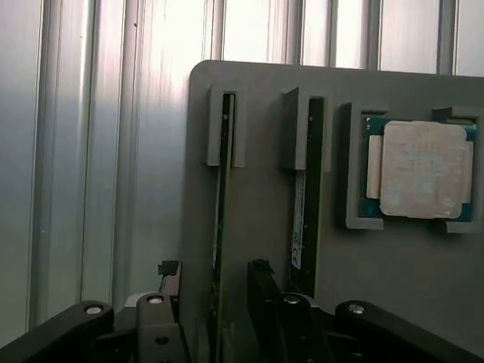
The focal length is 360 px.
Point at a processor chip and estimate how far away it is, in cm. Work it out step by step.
Location: (420, 168)
Edges: (365, 167), (470, 172)
Apparent size = √((470 - 365)² + (172 - 167)²) = 105 px
Real size ≈ 4.8 cm
Depth = focal length · real size / apparent size = 360 · 4.8 / 105 = 16.5 cm
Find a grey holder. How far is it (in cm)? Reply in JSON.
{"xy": [261, 218], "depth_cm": 16.9}
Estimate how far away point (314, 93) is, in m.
0.150
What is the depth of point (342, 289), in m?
0.170
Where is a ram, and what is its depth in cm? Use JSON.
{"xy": [221, 200], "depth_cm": 15.6}
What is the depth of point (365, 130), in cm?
16.1
